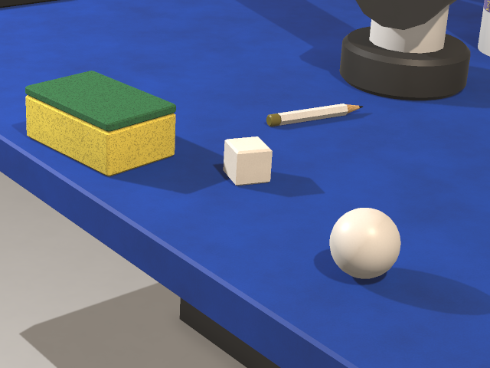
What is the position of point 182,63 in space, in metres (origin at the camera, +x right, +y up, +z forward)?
(-0.055, 0.107, 0.953)

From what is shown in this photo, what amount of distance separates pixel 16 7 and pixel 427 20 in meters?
0.443

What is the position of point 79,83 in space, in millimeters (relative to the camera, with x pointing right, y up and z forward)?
(-118, 71, 771)

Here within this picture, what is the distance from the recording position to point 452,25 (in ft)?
3.663

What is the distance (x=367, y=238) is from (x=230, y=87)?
0.340m

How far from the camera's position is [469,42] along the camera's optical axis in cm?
106.2

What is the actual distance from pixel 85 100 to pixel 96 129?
3.7 cm

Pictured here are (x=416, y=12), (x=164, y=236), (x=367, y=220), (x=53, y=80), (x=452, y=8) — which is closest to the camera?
(x=367, y=220)

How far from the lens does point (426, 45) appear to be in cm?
89.8

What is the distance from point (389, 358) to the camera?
0.537 meters

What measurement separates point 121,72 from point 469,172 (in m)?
0.321

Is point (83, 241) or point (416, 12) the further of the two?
point (83, 241)

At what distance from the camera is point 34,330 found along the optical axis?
1995mm

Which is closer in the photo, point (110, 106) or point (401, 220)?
point (401, 220)

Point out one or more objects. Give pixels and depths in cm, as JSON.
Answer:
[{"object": "ball", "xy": [364, 243], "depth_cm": 58.8}, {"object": "pencil", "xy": [310, 114], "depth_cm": 83.3}]

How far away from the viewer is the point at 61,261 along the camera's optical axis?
223.9 cm

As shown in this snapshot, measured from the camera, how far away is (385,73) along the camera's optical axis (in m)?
0.887

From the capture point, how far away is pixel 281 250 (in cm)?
63.7
